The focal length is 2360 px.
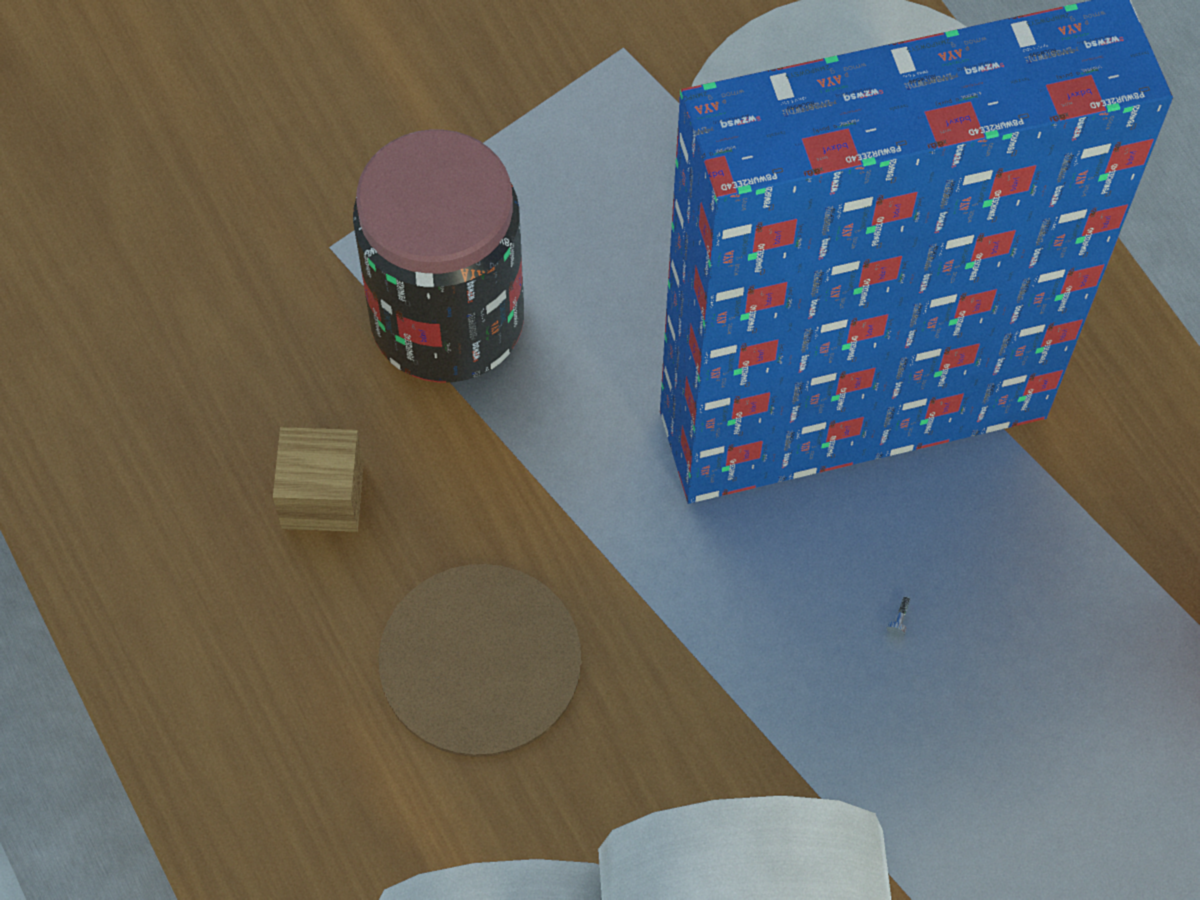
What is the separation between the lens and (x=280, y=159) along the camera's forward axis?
1.296 m

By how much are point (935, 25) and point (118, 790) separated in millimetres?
1129

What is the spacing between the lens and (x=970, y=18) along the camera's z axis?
2.465 meters

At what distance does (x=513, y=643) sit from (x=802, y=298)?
0.248 m

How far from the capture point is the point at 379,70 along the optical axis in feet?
4.337

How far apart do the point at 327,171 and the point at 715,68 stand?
0.726 feet

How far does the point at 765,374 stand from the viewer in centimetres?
109.4

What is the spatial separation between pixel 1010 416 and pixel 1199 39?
137.1cm

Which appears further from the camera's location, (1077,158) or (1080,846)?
(1080,846)

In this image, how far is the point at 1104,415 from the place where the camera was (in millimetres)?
1230

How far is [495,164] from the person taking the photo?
1146 millimetres

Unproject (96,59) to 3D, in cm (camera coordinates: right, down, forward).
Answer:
(-28.3, -21.9, 132.4)

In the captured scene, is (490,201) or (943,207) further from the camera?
(490,201)

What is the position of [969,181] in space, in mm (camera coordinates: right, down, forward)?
(154, -112, 982)

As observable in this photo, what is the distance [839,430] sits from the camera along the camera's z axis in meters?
1.173

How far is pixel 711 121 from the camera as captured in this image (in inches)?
37.64

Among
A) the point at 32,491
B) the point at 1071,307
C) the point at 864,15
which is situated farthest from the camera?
the point at 864,15
